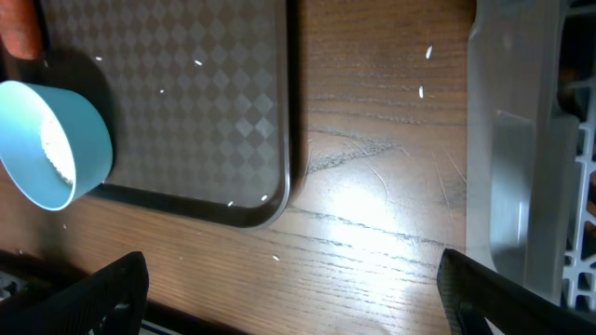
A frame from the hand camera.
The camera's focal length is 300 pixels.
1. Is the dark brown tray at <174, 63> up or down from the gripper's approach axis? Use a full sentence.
To aim directly at the dark brown tray at <174, 63>, the end effector must shift, in its own frame, up.
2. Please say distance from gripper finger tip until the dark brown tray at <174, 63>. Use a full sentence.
The dark brown tray at <174, 63> is located 209 millimetres from the end effector's fingertips.
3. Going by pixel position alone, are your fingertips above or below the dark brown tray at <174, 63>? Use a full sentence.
The fingertips appear below the dark brown tray at <174, 63> in the 2D image.
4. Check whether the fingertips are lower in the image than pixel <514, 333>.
No.
